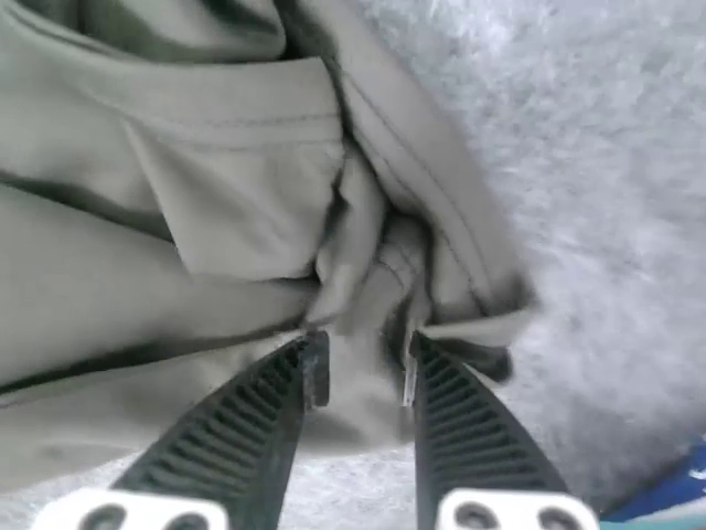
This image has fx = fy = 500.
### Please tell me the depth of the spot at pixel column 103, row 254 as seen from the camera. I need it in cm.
It's 14.3 cm away.

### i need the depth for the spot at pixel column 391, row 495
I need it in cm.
It's about 22.4 cm away.

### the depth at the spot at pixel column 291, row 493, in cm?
The camera is 22.7 cm from the spot at pixel column 291, row 493.

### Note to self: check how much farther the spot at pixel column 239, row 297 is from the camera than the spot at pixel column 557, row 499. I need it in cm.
7.9 cm behind.

